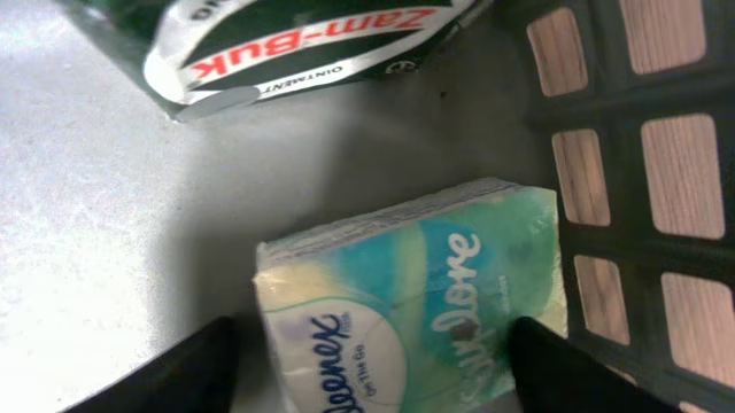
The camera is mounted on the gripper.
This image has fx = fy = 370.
the Zam-Buk box at <310, 52> side relative to gripper (left/right): Left
planar fingertip move to the Kleenex tissue pack at <415, 299>: 1 cm right, then 2 cm up
up-down alignment to the Zam-Buk box at <310, 52>, tool frame: 7 cm up
the Kleenex tissue pack at <415, 299> camera range: 8 cm
sensor-to-Zam-Buk box at <310, 52> distance: 7 cm
